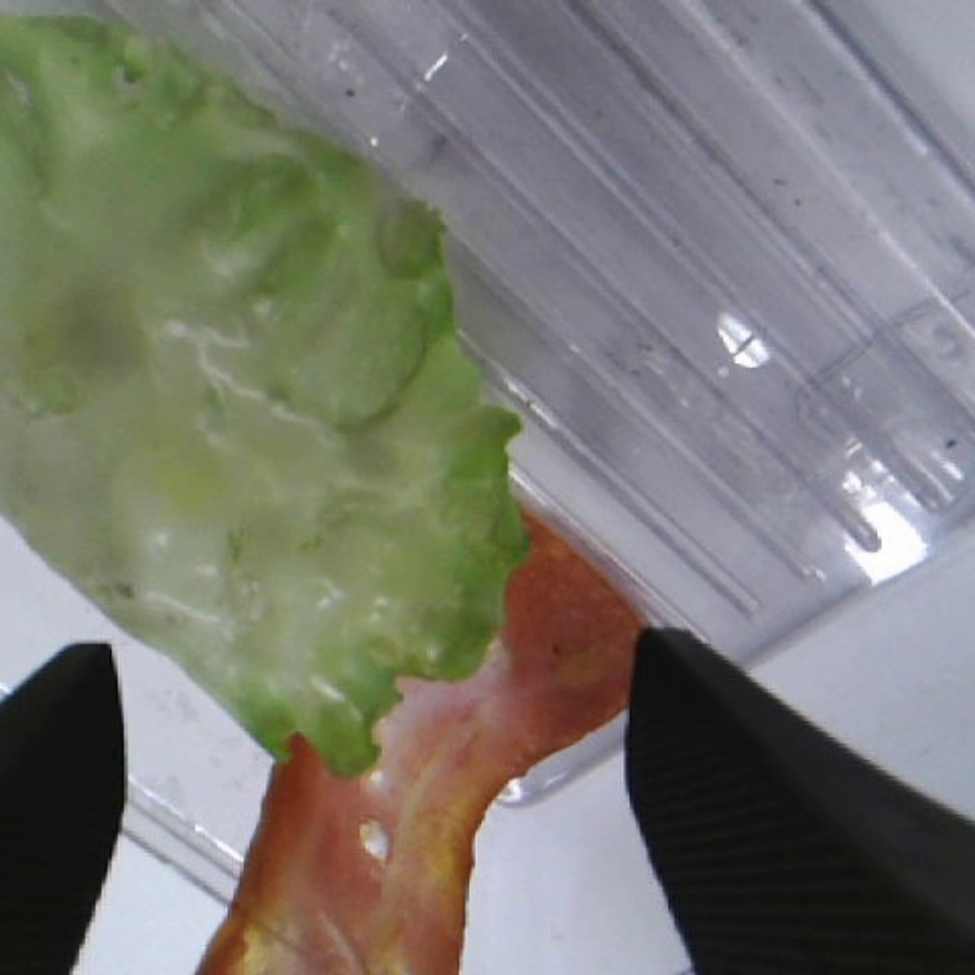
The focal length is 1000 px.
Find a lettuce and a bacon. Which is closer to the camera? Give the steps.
Lettuce: pixel (151, 388), depth ≈ 12.7 cm
Bacon: pixel (413, 815), depth ≈ 17.7 cm
Compare the depths: 12.7 < 17.7
Closer: lettuce
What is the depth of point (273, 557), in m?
0.14
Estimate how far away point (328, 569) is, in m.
0.14
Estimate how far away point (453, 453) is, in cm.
13.9
